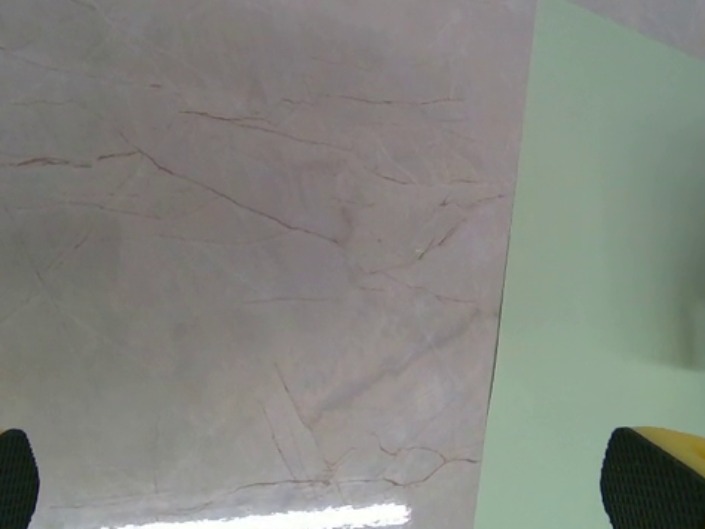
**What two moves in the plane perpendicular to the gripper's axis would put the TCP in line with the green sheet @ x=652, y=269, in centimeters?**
right by 12.8 cm; down by 3.4 cm

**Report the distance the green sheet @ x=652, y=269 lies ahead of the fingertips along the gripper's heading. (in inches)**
4.8 in

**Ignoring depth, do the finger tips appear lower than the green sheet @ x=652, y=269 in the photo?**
yes

